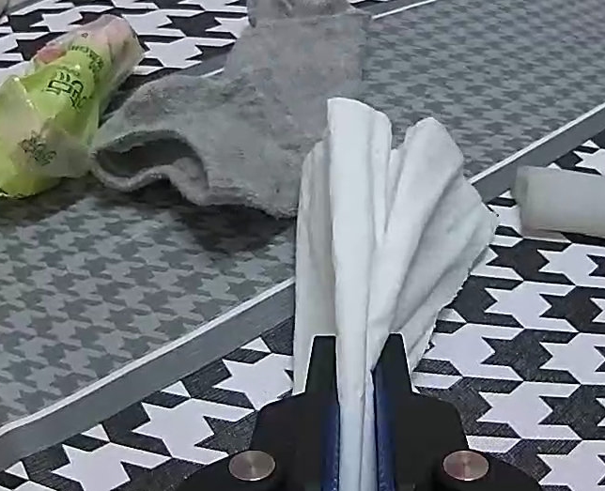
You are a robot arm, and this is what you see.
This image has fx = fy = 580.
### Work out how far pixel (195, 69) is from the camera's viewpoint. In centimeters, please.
23.2

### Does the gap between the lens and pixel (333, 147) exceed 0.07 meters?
Yes.

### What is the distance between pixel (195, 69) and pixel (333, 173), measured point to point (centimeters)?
12.2

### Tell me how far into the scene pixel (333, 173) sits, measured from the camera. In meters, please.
0.136

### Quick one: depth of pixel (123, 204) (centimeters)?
18.6

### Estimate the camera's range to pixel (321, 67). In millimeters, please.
209

